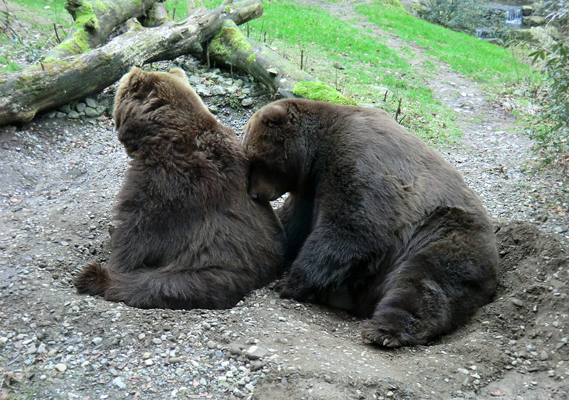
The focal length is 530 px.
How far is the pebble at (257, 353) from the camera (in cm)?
399.0
